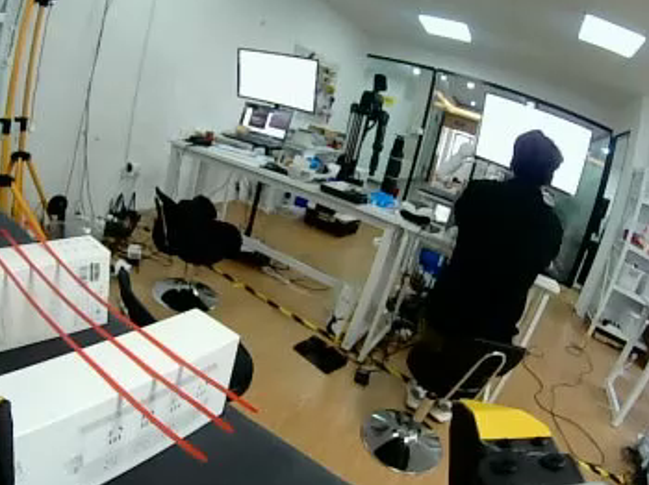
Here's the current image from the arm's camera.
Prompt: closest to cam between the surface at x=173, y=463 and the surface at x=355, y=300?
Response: The surface at x=173, y=463.

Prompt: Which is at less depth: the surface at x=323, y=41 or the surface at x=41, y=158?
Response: The surface at x=41, y=158.

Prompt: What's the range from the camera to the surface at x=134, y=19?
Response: About 2.28 m.

